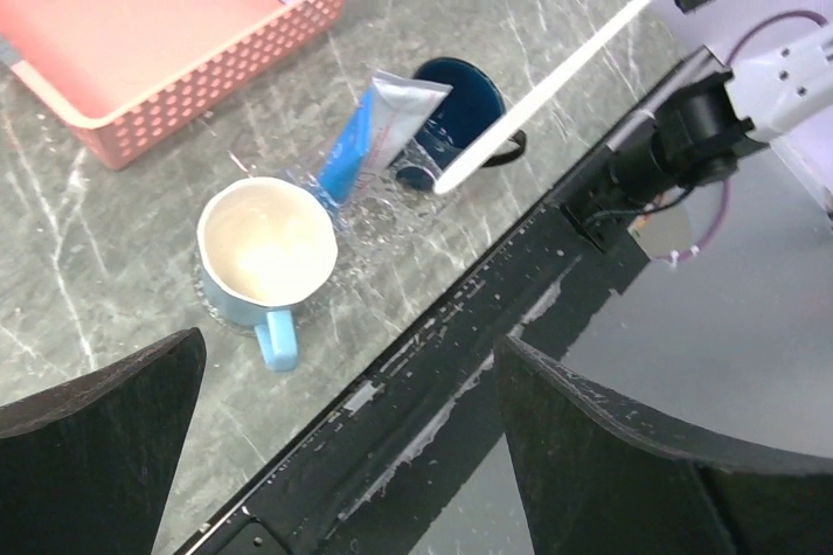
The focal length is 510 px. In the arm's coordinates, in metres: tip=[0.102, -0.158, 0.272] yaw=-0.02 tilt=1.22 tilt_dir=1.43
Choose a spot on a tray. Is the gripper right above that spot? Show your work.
Tray: at (130, 63)
Where the gripper would land: (249, 406)
Gap right in the picture: about -0.125 m
Gap up in the picture: about 0.280 m
Picture right, in the arm's axes = (cos(yaw), sin(yaw)) = (cos(-0.02), sin(-0.02)) = (1.000, -0.020)
Picture up, in the arm's axes = (-sin(yaw), cos(yaw)) = (0.020, 1.000)
Move = gap right * picture right + gap up * picture up = -0.125 * (1.000, -0.020) + 0.280 * (0.020, 1.000) = (-0.119, 0.283) m
Goal = tip + move = (0.102, -0.158) + (-0.119, 0.283) = (-0.017, 0.125) m
Length of the move = sqrt((-0.119)^2 + 0.283^2) = 0.307 m
Lined up (within 0.02 m)? 0.307 >= 0.02, so no
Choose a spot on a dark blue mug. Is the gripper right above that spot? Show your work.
Dark blue mug: at (470, 110)
Where the gripper would land: (249, 406)
Gap right in the picture: about 0.167 m
Gap up in the picture: about 0.261 m
Picture right, in the arm's axes = (cos(yaw), sin(yaw)) = (cos(-0.02), sin(-0.02)) = (1.000, -0.020)
Picture up, in the arm's axes = (-sin(yaw), cos(yaw)) = (0.020, 1.000)
Move = gap right * picture right + gap up * picture up = 0.167 * (1.000, -0.020) + 0.261 * (0.020, 1.000) = (0.172, 0.258) m
Goal = tip + move = (0.102, -0.158) + (0.172, 0.258) = (0.274, 0.100) m
Length of the move = sqrt(0.172^2 + 0.258^2) = 0.310 m
Lined up (within 0.02 m)? 0.310 >= 0.02, so no
